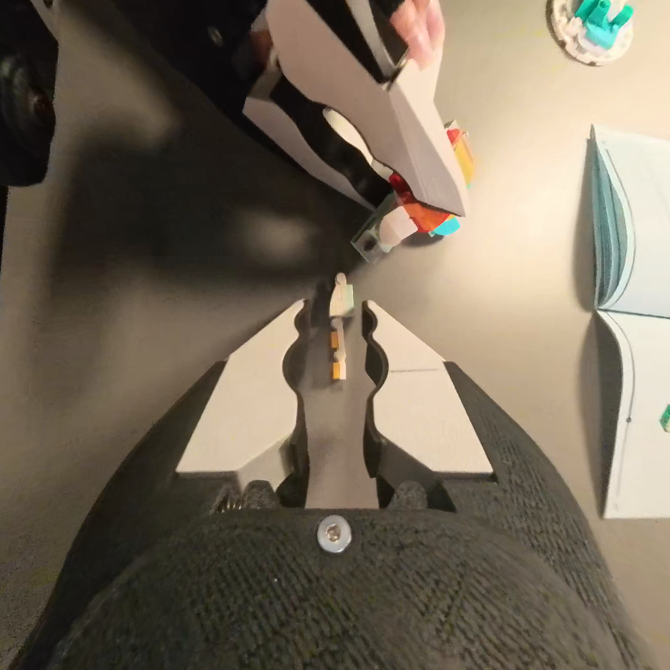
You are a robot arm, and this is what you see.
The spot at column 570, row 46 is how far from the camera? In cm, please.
19.5 cm or so.
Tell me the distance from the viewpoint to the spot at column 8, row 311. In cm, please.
It's roughly 13.5 cm from the lens.
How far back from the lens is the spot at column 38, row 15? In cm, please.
8.2 cm or so.
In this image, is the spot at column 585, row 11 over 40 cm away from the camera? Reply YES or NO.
NO
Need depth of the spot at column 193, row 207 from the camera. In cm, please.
It's 15.1 cm away.
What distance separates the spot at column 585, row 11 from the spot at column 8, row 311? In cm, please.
About 37.7 cm, straight-line.
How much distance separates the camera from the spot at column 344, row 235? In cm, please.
Estimated at 16.3 cm.
